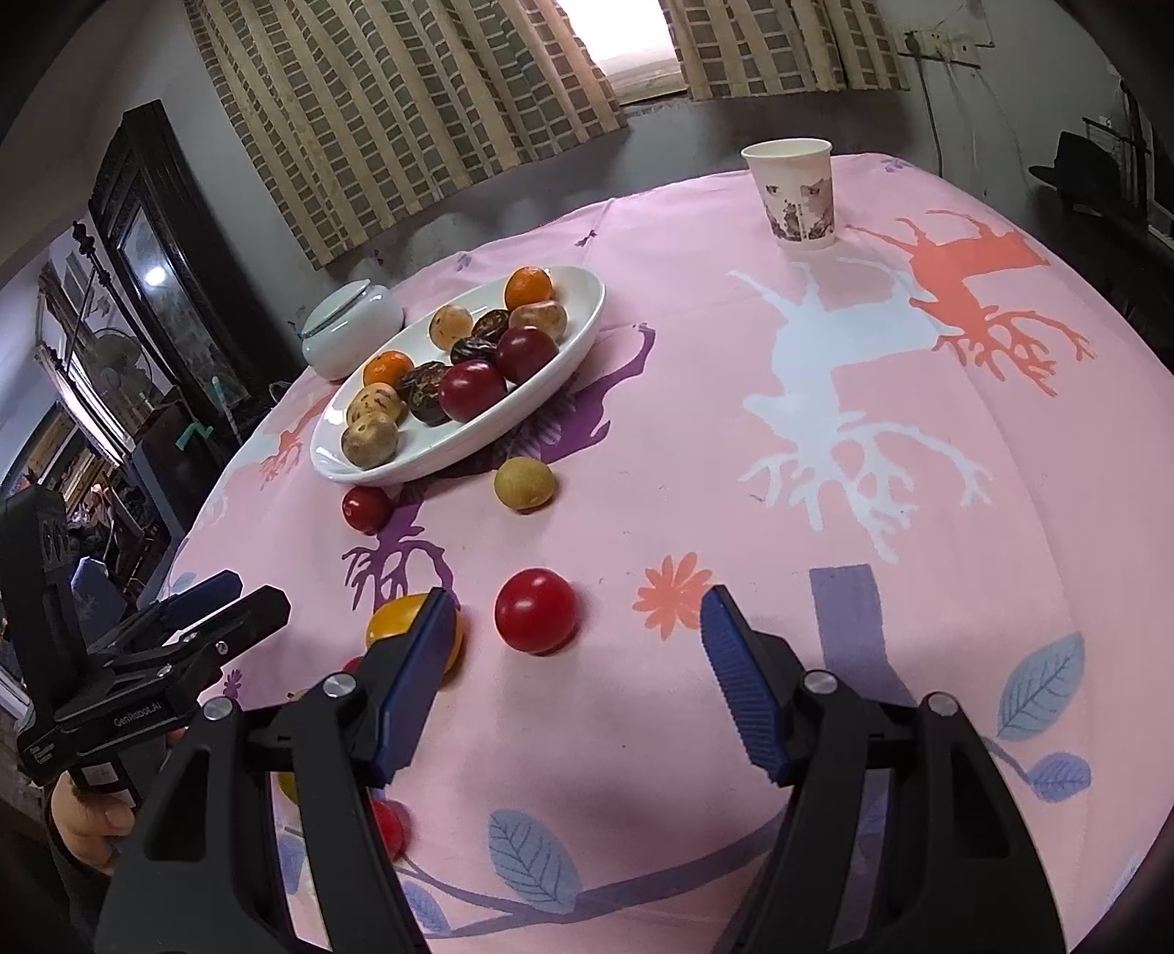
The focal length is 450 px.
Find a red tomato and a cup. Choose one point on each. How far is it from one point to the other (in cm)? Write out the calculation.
Red tomato: at (536, 610), depth ≈ 15.4 cm
Cup: at (792, 170), depth ≈ 23.6 cm
Offset in the image plane ≈ 31.0 cm
Depth offset = 23.6 - 15.4 = 8.2 cm
Straight-line distance = √(offset in the image plane² + depth offset²) = √(31.0² + 8.2²) = 32.1 cm
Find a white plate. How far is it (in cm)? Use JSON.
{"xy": [425, 452], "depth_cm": 22.4}
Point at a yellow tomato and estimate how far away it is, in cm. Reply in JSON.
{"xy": [393, 617], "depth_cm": 16.5}
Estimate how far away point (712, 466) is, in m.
0.194
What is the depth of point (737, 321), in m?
0.257
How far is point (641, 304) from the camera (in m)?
0.316
